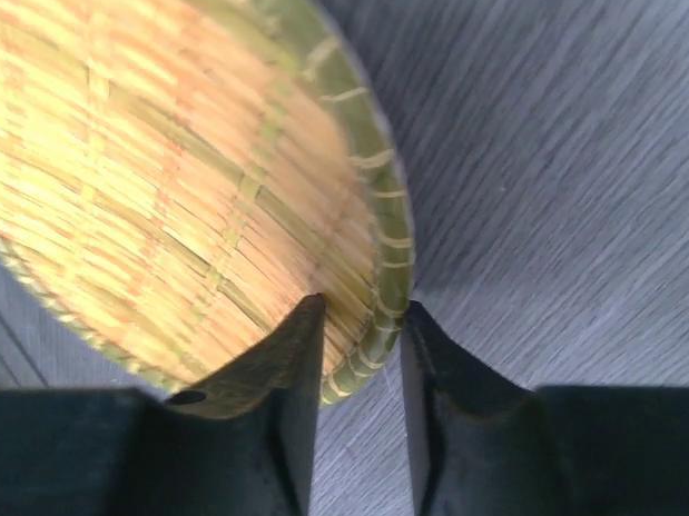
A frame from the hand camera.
the point at [209, 259] vs the point at [652, 220] farther: point at [209, 259]
camera depth of the point at [298, 483] (centimeters): 10
the point at [502, 251] distance to camera (centimeters): 14
real distance the point at [298, 483] to the point at [502, 251] (centimeters): 8
